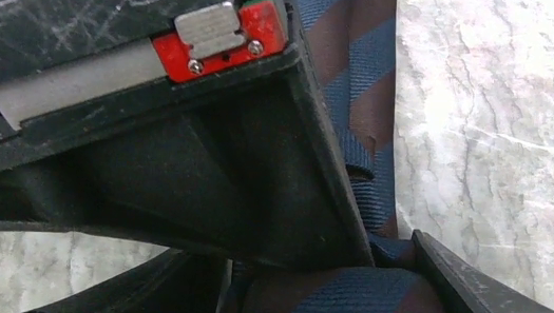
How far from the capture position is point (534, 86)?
0.168 m

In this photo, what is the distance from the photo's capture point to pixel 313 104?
0.087 metres

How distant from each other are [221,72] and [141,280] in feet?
0.164

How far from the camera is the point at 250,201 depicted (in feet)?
0.340

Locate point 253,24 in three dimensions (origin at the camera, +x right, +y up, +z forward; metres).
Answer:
(-0.003, 0.020, 0.072)

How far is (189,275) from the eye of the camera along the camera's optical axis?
4.50 inches

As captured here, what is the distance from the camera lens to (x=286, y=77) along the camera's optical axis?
0.082m

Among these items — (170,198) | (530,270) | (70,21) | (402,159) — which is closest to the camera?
(70,21)

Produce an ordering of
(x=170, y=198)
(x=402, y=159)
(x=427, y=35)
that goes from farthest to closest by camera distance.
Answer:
1. (x=427, y=35)
2. (x=402, y=159)
3. (x=170, y=198)

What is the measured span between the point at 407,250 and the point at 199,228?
64mm

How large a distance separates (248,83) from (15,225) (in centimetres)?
6.4

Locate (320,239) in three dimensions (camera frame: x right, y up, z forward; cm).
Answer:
(1.1, -2.1, 11.1)

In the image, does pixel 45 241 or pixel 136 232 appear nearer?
pixel 136 232

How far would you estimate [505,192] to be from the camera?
0.152 m

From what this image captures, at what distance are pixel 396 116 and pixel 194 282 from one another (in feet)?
0.313

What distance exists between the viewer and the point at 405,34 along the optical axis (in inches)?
7.23

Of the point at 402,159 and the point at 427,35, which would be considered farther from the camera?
the point at 427,35

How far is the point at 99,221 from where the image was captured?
0.348 feet

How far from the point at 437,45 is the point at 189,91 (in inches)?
5.27

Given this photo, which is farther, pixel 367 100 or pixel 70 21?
pixel 367 100

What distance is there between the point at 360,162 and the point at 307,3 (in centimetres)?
6.7

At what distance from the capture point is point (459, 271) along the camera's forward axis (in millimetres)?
99

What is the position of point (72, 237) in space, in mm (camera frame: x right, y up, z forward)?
(-69, -28, 163)
